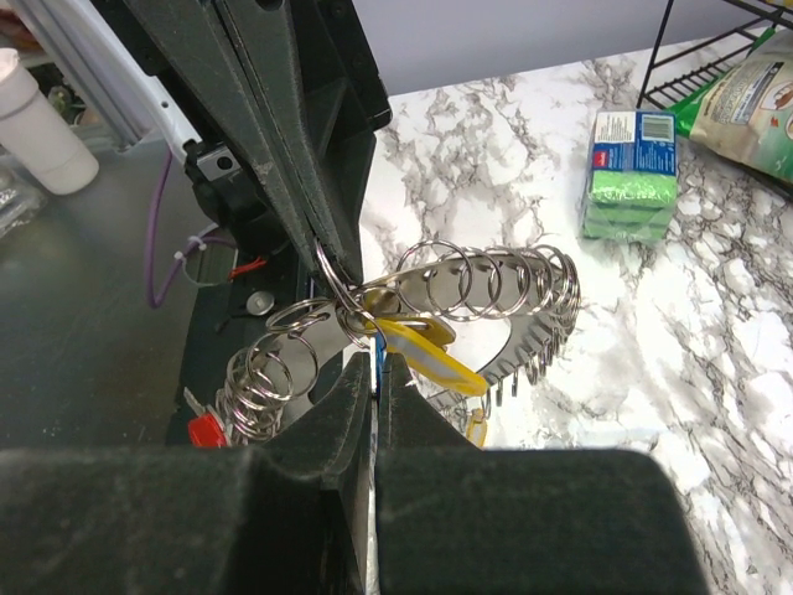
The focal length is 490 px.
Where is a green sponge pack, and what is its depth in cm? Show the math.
Pixel: (632, 180)
Endpoints: (589, 172), (675, 179)
Apparent span = sqrt((675 - 589)^2 + (179 - 172)^2) = 86 px
Actual span: about 7.3 cm
Depth = focal length * actual span / apparent span = 490 * 7.3 / 86 = 41.6 cm
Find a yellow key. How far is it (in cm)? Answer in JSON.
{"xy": [423, 353], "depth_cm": 16.3}
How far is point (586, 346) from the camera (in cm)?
42.1
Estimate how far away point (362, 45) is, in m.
0.17
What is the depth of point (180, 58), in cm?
13.0
